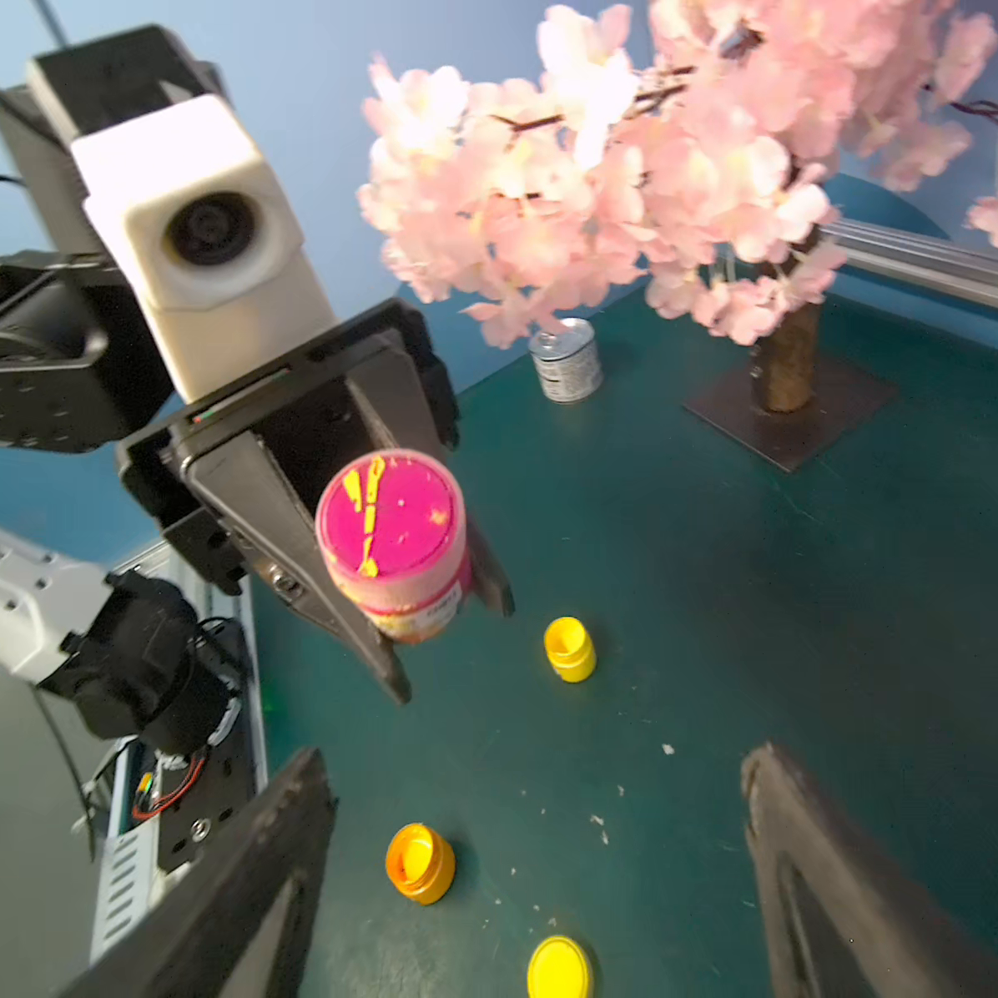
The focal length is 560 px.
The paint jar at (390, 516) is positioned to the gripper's left.
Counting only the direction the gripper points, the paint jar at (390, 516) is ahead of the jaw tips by 3.6 centimeters.
